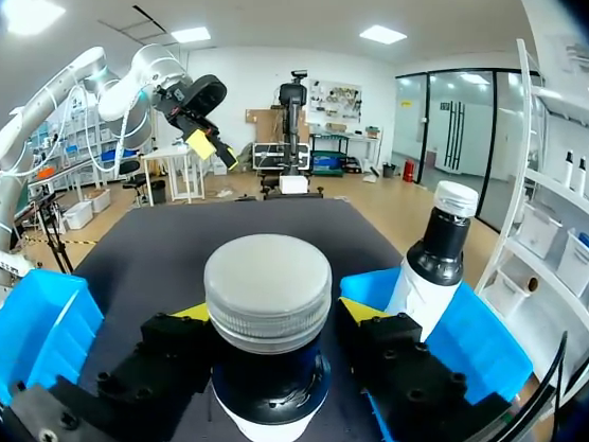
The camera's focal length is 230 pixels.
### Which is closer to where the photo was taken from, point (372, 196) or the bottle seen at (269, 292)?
The bottle seen at (269, 292)

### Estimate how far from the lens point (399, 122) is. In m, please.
4.17 m

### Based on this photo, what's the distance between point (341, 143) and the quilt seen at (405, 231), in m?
No quilt in view, so I can't say.

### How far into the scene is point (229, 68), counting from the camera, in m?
3.37 m

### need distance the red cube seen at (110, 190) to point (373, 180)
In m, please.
I don't see the red cube anywhere in the frame.

